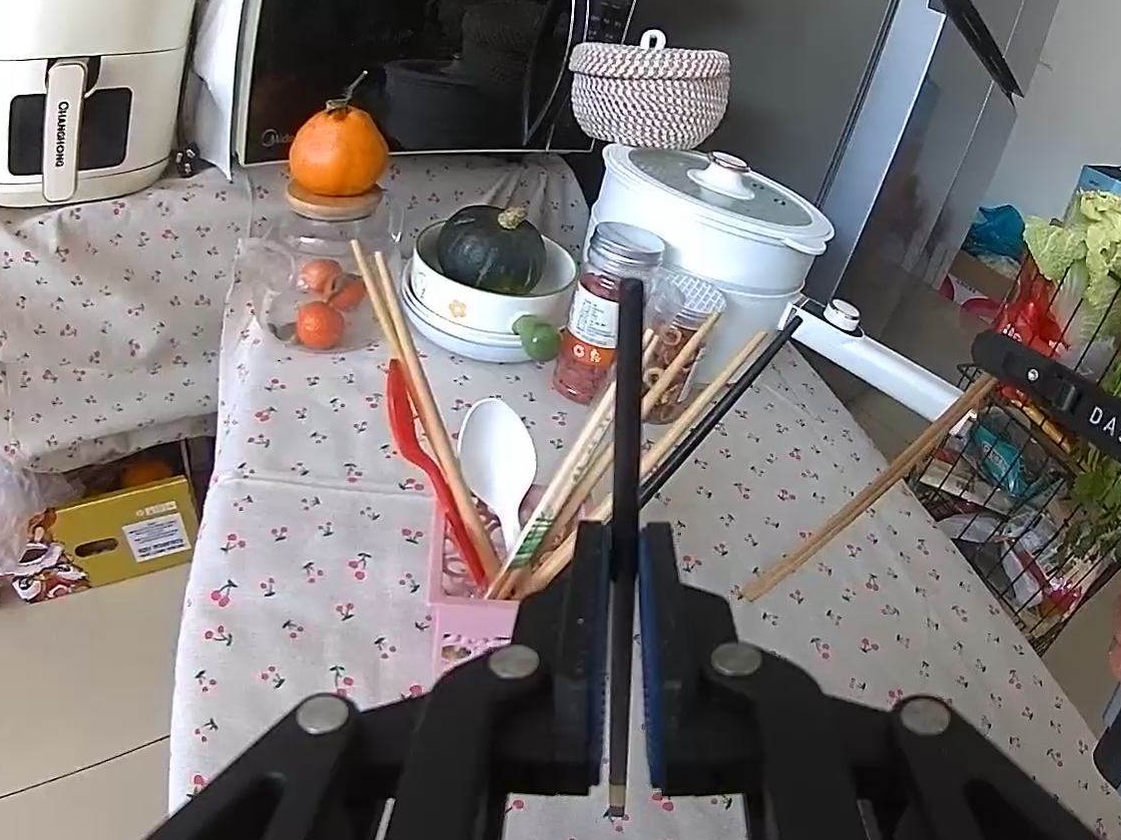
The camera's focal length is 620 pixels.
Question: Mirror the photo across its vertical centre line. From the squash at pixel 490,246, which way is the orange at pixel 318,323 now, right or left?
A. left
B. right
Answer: B

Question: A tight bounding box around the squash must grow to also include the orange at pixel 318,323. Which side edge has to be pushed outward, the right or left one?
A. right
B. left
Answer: B

